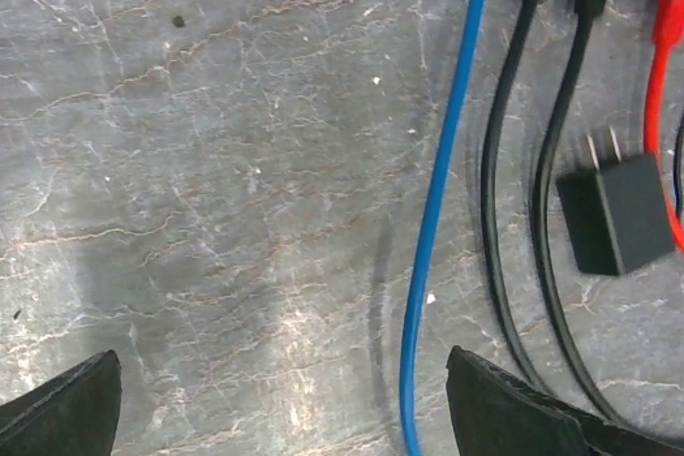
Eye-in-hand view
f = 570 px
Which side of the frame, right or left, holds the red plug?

Right

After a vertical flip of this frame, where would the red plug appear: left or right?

Right

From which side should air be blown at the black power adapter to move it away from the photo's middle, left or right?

Left

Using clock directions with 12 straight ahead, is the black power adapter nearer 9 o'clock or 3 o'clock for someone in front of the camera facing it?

9 o'clock

